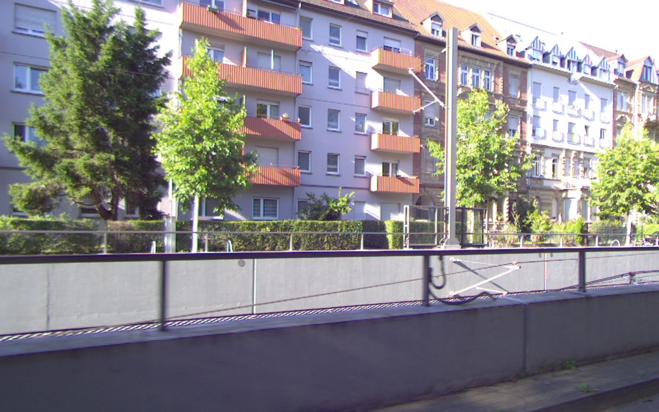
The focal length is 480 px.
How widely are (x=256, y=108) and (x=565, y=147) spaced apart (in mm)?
28888

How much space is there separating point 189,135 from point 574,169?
39257 mm

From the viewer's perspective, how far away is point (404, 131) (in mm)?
35976

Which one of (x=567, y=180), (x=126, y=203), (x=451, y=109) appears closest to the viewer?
(x=451, y=109)

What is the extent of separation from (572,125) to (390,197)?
22.2 metres

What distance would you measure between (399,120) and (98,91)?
2073 centimetres

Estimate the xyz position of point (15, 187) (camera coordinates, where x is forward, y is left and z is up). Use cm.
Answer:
(2137, 1317, 71)

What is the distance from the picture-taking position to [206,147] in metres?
19.5

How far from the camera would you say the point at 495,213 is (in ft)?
131

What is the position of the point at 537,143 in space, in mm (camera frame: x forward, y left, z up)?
(42484, -18930, 5445)

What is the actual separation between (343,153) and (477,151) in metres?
10.1

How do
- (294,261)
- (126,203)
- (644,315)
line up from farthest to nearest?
(126,203) > (294,261) > (644,315)

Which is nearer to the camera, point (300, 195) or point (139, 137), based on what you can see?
point (139, 137)

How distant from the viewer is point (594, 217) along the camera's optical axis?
37.6 m

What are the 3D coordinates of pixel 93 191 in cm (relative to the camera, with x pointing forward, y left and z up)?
(2352, 1105, 61)

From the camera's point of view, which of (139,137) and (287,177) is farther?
(287,177)

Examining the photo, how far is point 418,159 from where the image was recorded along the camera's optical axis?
120ft

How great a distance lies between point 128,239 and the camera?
22311 millimetres

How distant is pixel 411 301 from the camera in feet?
43.7

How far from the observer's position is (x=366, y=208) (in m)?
34.5

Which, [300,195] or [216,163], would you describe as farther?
[300,195]

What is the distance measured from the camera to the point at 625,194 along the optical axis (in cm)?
3280

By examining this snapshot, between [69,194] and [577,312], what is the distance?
84.2ft
